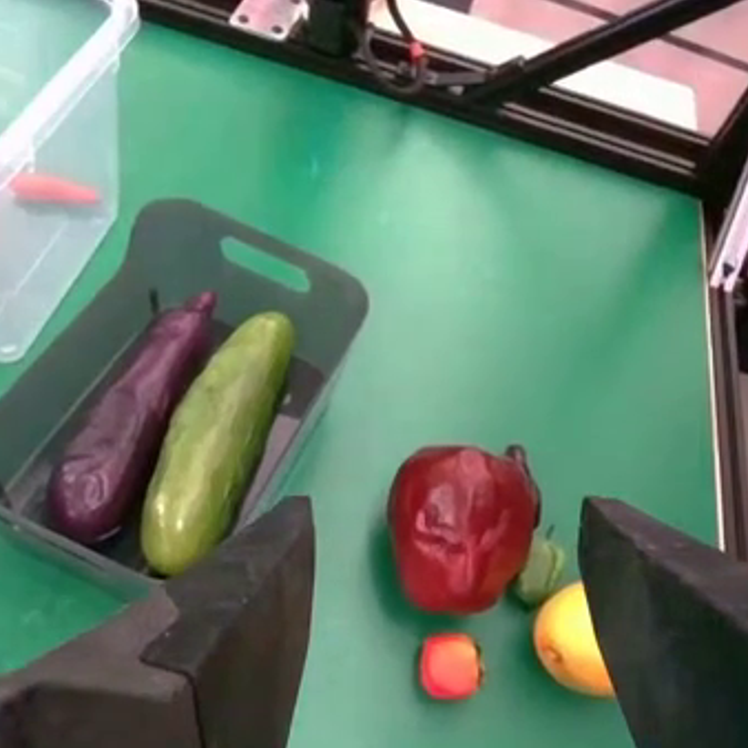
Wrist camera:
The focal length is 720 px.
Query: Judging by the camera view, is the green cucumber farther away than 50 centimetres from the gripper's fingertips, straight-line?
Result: No.
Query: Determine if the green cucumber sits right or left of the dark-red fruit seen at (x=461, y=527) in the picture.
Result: left
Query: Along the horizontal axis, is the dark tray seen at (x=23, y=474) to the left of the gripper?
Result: Yes.
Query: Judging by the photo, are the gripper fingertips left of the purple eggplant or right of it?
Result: right
